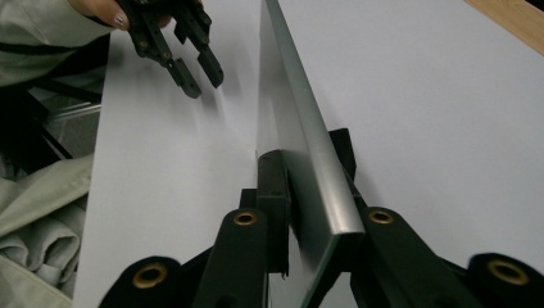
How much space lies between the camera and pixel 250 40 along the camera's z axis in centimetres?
37.5

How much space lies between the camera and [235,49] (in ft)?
1.21

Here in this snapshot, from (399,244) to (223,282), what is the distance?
3.9 cm

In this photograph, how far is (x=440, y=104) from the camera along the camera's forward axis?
0.929ft

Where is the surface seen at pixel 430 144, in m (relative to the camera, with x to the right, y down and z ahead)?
(0.148, -0.009, 0.259)

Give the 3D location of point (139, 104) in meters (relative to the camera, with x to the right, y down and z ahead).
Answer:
(-0.157, -0.059, 0.330)

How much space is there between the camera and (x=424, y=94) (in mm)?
294

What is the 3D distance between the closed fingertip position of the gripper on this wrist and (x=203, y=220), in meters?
0.15

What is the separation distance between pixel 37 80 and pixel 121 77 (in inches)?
5.03

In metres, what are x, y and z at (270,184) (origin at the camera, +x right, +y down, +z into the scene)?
(-0.001, 0.009, 0.085)

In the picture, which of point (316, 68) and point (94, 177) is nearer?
point (94, 177)

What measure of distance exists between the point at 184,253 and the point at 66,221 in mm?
212

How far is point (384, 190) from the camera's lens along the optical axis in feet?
0.78

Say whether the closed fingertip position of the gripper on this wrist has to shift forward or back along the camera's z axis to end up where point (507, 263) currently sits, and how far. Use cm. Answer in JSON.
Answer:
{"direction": "back", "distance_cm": 5.5}

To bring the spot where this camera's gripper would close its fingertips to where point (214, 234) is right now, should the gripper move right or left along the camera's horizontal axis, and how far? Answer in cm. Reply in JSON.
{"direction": "left", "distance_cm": 5.6}

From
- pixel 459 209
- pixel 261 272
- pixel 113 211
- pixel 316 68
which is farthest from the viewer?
pixel 316 68

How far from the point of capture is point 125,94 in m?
0.34

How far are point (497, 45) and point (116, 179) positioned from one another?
1.459 ft

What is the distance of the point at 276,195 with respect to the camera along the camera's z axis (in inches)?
3.12

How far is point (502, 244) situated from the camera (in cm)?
20.7

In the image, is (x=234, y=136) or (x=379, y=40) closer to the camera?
(x=234, y=136)

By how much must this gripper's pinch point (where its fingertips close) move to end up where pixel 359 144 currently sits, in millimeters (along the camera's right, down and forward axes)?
(75, -16, 154)

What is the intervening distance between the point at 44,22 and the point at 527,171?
51.0 centimetres

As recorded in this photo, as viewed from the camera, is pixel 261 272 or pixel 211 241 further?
pixel 211 241

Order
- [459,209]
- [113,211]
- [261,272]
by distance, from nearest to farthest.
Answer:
[261,272]
[459,209]
[113,211]

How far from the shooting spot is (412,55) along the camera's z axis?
32.8cm

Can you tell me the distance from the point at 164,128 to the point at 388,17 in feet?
1.06
